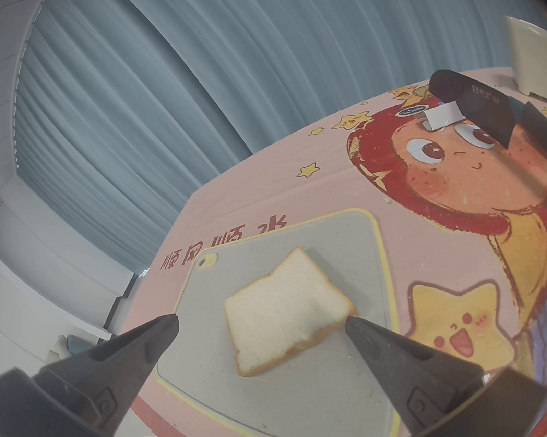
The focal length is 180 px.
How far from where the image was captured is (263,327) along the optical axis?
12.4cm

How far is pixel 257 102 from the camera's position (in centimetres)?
80.8

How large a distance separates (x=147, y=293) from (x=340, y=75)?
1.075 metres

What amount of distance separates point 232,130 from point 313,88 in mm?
466

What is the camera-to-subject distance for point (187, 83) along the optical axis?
0.716 m

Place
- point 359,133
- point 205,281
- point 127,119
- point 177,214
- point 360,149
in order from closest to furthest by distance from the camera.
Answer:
point 205,281, point 360,149, point 359,133, point 127,119, point 177,214

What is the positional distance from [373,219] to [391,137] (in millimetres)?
159

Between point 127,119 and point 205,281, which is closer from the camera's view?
point 205,281

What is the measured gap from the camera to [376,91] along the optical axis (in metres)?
0.702

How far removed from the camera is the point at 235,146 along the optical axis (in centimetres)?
95.6

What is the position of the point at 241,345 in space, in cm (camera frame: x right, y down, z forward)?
(-2.4, 10.1, 12.0)

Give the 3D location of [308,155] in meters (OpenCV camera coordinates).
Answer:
(0.063, -0.112, 0.309)

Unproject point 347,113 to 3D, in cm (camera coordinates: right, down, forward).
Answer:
(16.9, -23.8, 35.9)

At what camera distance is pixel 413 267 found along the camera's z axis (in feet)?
0.351

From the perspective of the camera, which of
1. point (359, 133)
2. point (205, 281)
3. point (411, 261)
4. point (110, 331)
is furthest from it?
point (110, 331)

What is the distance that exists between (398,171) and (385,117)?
16.9 cm

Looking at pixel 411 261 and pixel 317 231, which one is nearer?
pixel 411 261

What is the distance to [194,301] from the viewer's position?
0.657 ft

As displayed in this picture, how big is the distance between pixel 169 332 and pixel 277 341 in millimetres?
75

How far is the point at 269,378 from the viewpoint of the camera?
0.100 metres

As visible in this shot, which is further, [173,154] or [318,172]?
[173,154]

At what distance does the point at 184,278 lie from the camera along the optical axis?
25.4 centimetres

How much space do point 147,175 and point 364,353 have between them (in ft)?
5.027
